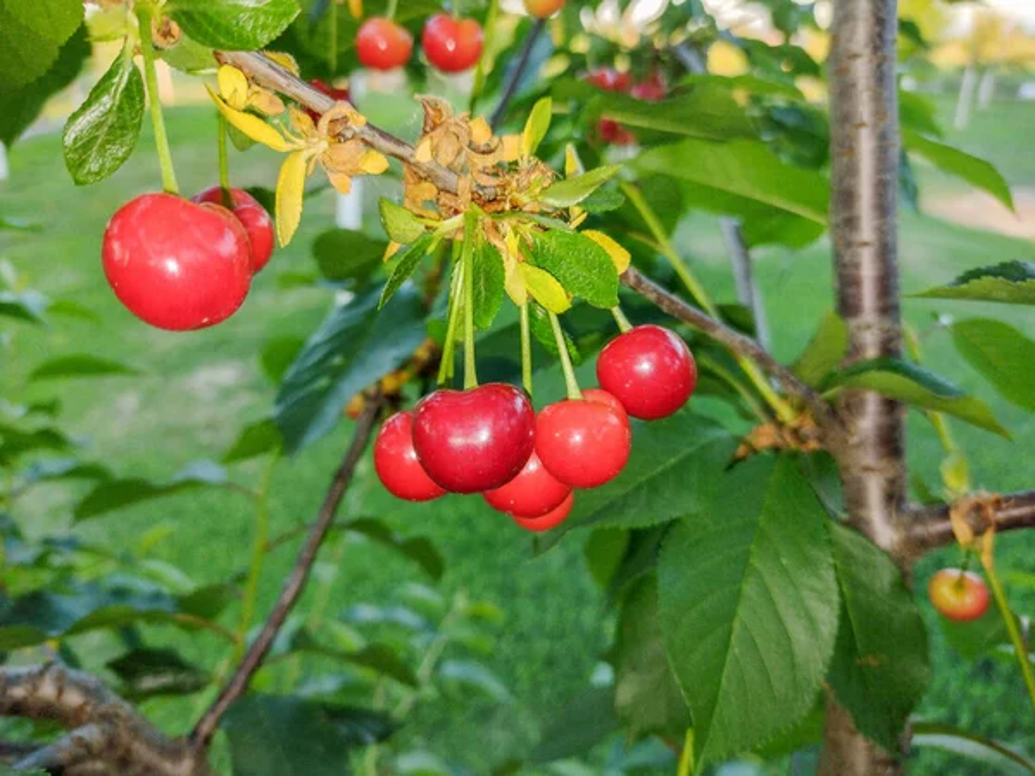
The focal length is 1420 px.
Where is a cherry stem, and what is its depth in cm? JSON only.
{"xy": [470, 299], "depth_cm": 25.3}
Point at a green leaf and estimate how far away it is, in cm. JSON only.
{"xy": [751, 607], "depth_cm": 31.5}
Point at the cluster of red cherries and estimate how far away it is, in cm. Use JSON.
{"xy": [530, 440], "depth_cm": 26.6}
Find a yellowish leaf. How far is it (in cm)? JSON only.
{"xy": [290, 195], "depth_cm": 24.2}
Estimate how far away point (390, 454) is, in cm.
29.0
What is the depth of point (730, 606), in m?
0.315
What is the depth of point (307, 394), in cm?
41.2
